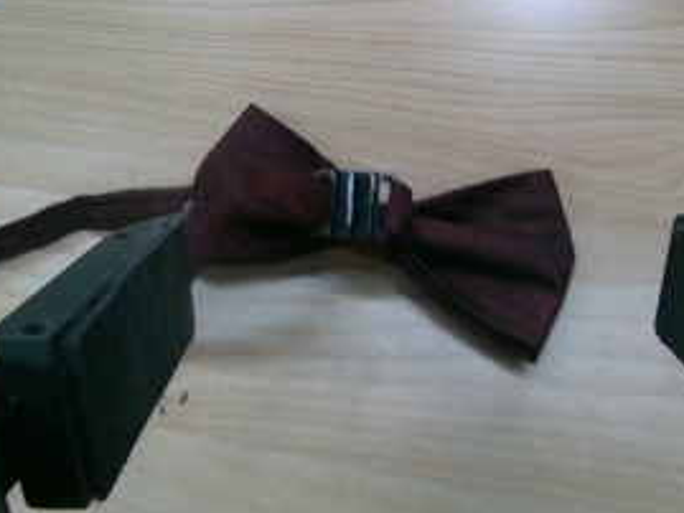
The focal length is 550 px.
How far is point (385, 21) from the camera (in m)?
0.223
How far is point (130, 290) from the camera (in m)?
0.076
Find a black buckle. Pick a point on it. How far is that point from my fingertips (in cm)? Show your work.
Where the fingertips would meet: pixel (424, 245), depth: about 11.2 cm
Black buckle: pixel (352, 224), depth: about 15.8 cm
Ahead = object depth - fingertip depth = 15.8 - 11.2 = 4.6 cm
Right of the fingertips: about -1.7 cm
Down from the fingertips: about -0.3 cm
Straight-line distance = sqrt(ahead^2 + right^2 + down^2) = sqrt(4.6^2 + (-1.7)^2 + (-0.3)^2) = 4.9 cm
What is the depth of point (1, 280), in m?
0.186
